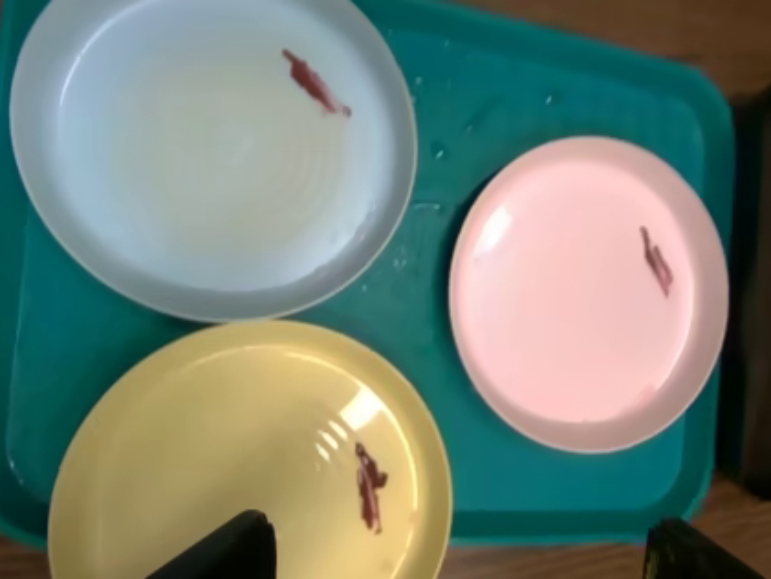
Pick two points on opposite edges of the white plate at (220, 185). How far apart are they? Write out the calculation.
Actual size: about 18.3 cm
Edges: (17, 160), (414, 160)
Size in the image = 414 - 17 = 397 px
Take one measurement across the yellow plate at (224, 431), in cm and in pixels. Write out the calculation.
Actual size: about 18.5 cm
Edges: (68, 451), (448, 521)
Size in the image = sqrt((448 - 68)^2 + (521 - 451)^2) = 386 px
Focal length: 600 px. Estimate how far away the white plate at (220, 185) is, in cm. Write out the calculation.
Depth = focal length * actual size / size in the image = 600 * 18.3 / 397 = 27.7 cm
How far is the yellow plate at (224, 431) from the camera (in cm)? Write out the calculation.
Depth = focal length * actual size / size in the image = 600 * 18.5 / 386 = 28.8 cm
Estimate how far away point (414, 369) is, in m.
0.340
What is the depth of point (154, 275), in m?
0.293
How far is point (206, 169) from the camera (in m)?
0.302
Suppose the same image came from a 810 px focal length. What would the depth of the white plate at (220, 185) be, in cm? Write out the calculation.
Depth = focal length * actual size / size in the image = 810 * 18.3 / 397 = 37.3 cm
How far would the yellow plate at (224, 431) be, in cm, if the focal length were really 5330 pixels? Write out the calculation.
Depth = focal length * actual size / size in the image = 5330 * 18.5 / 386 = 255.5 cm
